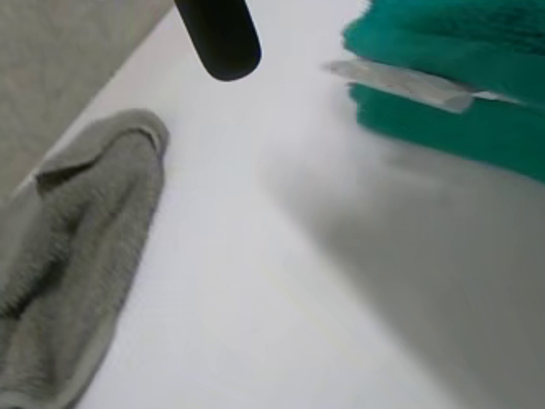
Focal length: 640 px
[request] What's the camera depth reading for the point at [301, 283]? I need it in centimeters. A rough figure will do. Tell me briefly.
[reply] 23 cm, roughly.
[request] Camera-to-point at [526, 242] range? I need it in centimeters. A rough figure will do. Tell me briefly.
[reply] Maybe 18 cm.
[request] What is the distance between the camera and the point at [496, 208]? I need it in centimeters. A rough figure will do. Tell me briefly.
[reply] Somewhere near 19 cm.
[request] Please compute the straight-line distance between the point at [38, 220] and the point at [439, 319]. I need it in centimeters. A rough figure will do. Tell me briefly.
[reply] Close to 24 cm.
[request] Looking at this photo, what's the depth of the point at [148, 274]? I need it in centimeters. A rough figure will do. Tell me briefly.
[reply] Somewhere near 32 cm.
